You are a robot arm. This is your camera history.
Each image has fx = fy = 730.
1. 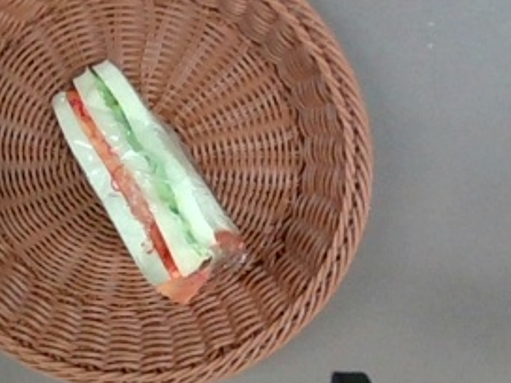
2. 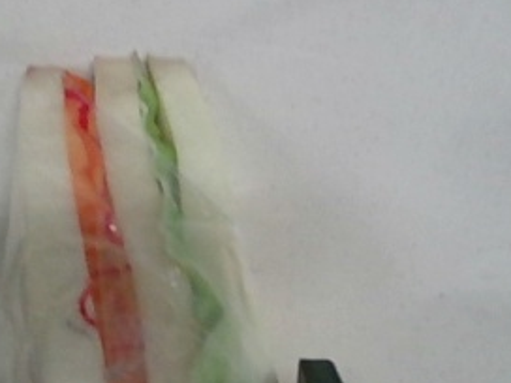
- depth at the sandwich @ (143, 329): 14.9 cm
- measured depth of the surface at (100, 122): 18.3 cm
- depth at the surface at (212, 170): 18.7 cm
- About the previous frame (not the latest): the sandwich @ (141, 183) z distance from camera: 39.9 cm
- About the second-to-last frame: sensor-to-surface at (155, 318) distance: 50.4 cm
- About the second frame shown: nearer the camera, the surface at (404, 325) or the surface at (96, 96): the surface at (96, 96)
